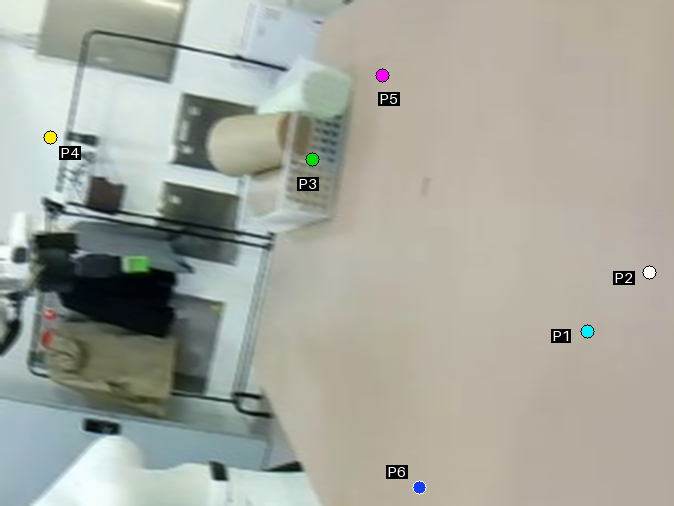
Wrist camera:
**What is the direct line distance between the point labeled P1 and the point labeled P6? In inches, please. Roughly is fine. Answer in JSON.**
{"estimate_in": 9}

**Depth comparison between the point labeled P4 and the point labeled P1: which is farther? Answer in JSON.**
{"estimate": "point labeled P4"}

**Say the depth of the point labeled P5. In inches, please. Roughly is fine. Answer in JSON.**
{"estimate_in": 35}

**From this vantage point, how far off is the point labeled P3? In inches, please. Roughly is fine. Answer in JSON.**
{"estimate_in": 39}

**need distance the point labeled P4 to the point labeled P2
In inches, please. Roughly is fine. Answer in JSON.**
{"estimate_in": 156}

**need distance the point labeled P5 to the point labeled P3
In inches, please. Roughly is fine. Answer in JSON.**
{"estimate_in": 6}

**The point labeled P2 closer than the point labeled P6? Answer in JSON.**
{"estimate": true}

